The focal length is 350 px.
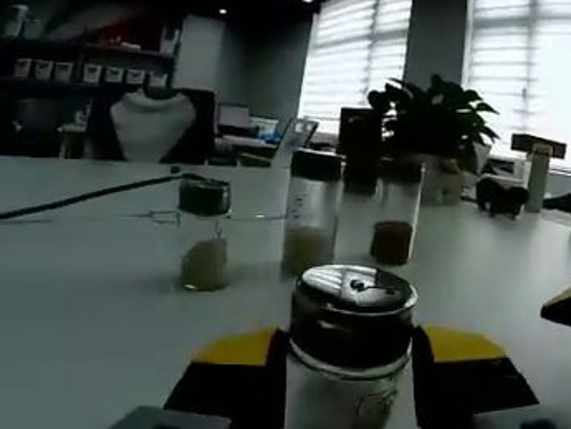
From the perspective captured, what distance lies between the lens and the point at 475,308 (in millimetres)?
283

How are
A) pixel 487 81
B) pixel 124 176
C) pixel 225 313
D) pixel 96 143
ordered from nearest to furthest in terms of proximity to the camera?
1. pixel 225 313
2. pixel 124 176
3. pixel 96 143
4. pixel 487 81

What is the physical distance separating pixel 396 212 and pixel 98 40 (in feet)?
16.767

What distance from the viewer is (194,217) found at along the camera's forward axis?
0.271 m

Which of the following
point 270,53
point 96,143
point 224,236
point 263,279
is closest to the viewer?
point 224,236

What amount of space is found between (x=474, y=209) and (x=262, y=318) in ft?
2.612

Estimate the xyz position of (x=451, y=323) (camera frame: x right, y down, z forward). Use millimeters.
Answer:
(133, 95, 257)

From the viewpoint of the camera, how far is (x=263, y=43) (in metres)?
5.022

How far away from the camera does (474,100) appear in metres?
0.822

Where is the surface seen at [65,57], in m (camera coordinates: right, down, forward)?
(-3.102, -1.938, 3.669)

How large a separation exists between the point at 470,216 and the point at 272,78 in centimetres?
453.4

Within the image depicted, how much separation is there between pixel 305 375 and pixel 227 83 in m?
5.402

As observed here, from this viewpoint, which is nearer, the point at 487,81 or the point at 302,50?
the point at 487,81

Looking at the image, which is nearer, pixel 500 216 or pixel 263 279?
pixel 263 279

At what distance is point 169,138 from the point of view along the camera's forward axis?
109.9 centimetres

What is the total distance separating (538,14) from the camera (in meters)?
1.696

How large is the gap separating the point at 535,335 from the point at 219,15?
18.423ft

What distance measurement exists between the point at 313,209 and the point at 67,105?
15.731ft

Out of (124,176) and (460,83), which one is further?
(460,83)

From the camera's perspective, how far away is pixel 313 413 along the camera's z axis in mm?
106

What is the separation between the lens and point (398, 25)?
2891 mm

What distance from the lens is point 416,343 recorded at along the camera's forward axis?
104 mm

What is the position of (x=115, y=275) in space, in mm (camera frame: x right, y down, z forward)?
(-155, 57, 284)
